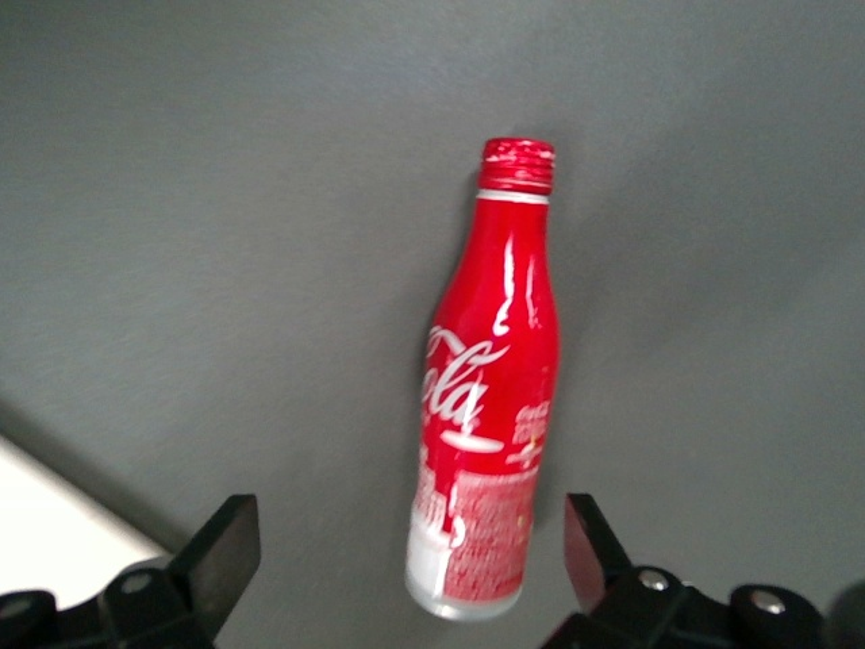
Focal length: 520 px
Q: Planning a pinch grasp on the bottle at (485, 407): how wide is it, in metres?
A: 0.047 m
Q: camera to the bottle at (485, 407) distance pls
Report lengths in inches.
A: 6.9 in
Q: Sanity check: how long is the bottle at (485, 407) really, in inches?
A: 6.7 in
